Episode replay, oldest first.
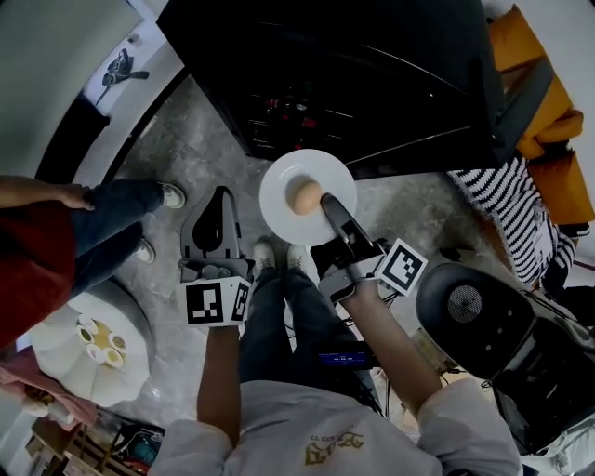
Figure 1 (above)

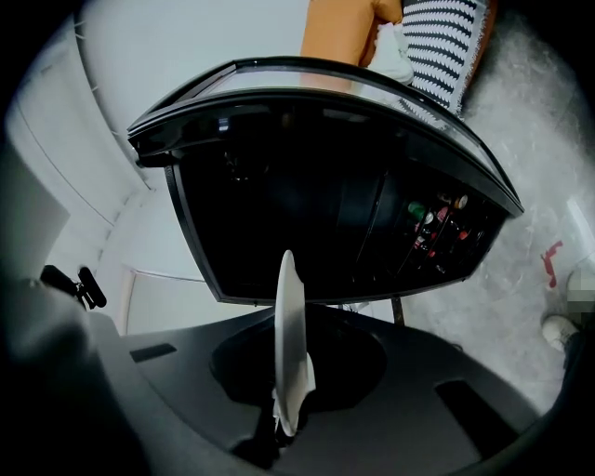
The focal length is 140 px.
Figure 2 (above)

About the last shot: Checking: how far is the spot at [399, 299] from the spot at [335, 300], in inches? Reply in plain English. Just about 38.0in.
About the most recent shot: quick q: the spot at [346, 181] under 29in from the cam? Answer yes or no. yes
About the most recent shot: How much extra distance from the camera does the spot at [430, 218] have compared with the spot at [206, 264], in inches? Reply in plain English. Estimated 7.5in.
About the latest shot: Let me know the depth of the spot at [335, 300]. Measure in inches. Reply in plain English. Around 13.1in.
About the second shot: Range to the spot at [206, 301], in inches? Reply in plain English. 38.6in from the camera.
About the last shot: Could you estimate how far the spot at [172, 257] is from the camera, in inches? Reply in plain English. 33.9in from the camera.
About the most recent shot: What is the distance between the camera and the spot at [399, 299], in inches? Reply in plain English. The spot at [399, 299] sits about 36.5in away.
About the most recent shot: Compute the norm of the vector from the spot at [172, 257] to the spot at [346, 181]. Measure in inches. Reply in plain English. Looks like 49.5in.
